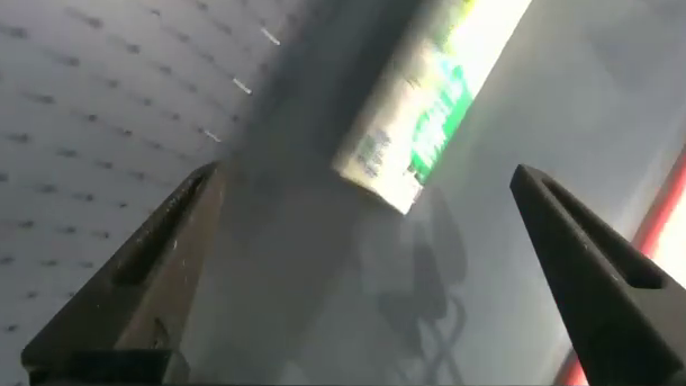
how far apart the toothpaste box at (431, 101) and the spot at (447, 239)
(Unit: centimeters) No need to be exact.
9
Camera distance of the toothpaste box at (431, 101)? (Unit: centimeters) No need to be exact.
23
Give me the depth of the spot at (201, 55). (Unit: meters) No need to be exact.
0.26
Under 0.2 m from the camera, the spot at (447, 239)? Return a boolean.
false
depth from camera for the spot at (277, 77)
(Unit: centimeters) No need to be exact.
32
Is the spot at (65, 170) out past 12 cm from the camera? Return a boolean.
true
